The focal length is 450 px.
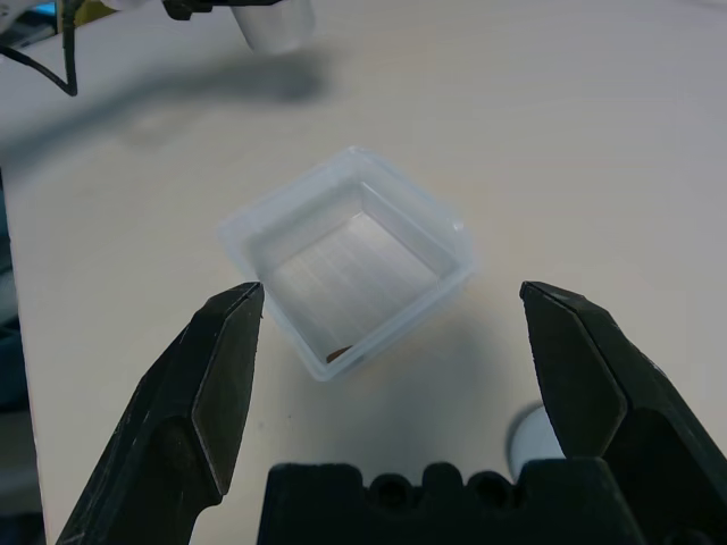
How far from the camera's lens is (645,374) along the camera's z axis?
8.1cm

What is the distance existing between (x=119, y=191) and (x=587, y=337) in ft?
1.26

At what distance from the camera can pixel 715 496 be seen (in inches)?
2.47

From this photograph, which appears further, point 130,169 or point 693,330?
point 130,169

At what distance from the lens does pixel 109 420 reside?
23.4 cm

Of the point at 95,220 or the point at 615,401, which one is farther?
the point at 95,220

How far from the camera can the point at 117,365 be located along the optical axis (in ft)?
0.84

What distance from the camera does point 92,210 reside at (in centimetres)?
36.1

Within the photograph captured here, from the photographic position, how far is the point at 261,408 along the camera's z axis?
22.6cm

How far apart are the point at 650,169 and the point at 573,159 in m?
0.05

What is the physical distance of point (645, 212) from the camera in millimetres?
260

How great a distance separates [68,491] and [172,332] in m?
0.09

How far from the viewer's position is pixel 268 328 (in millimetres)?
257

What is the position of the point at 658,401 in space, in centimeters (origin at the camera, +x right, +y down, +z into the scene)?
(5.2, 2.2, 7.5)

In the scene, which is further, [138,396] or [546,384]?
[546,384]

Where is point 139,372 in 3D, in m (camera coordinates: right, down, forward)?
(-0.123, 0.057, 0.250)

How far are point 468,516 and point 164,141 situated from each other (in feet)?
1.43

